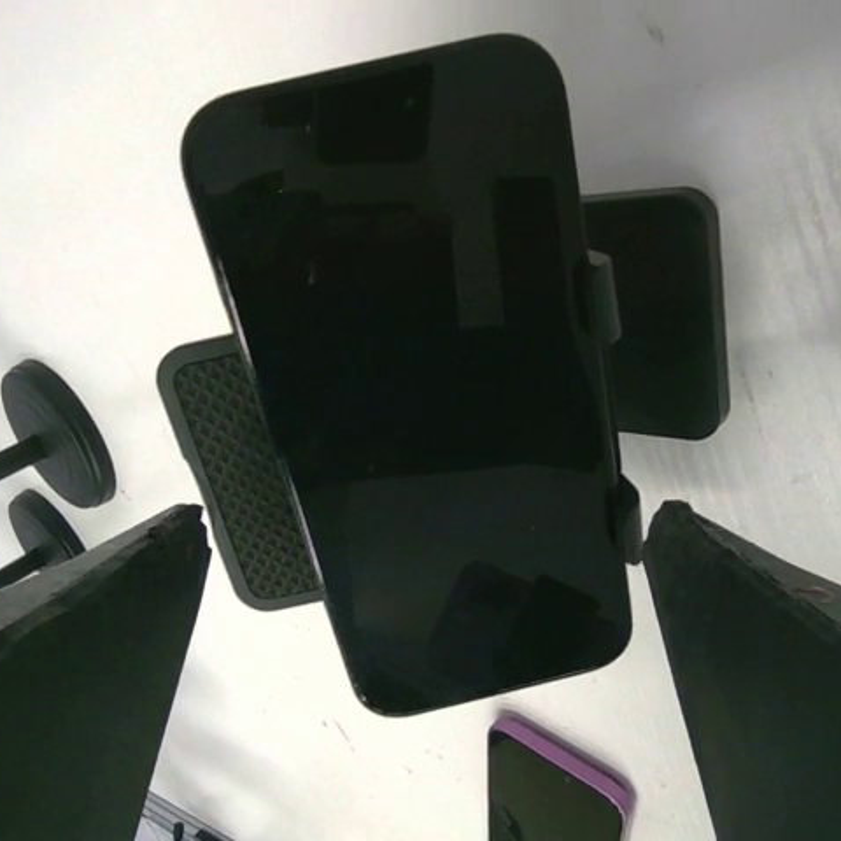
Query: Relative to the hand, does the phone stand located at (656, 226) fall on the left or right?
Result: Right.
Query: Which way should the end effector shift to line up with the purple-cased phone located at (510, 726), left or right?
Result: Right.
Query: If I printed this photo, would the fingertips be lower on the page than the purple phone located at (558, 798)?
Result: No.
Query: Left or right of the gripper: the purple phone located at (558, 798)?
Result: Right.
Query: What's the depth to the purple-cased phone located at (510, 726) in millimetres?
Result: 344 millimeters.
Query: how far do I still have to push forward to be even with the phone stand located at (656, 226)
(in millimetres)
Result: 83 millimeters.
